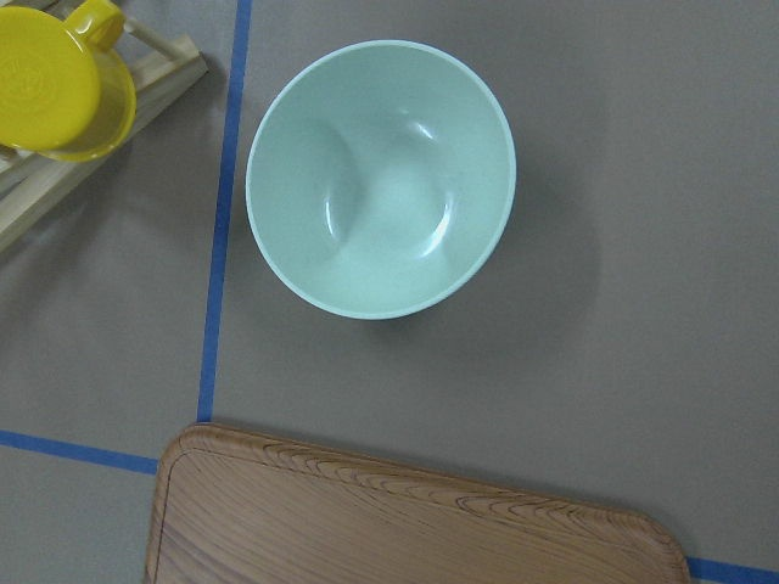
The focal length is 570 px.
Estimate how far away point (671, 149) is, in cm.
29.2
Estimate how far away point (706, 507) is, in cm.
28.0
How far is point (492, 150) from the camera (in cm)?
27.1
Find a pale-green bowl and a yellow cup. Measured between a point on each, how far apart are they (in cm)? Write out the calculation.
Pale-green bowl: at (382, 169), depth: about 32.5 cm
Yellow cup: at (66, 84), depth: about 27.6 cm
Gap in the image plane: about 15.7 cm
Depth gap = 32.5 - 27.6 = 4.9 cm
Distance = sqrt(gap in the image plane^2 + depth gap^2) = sqrt(15.7^2 + 4.9^2) = 16.4 cm
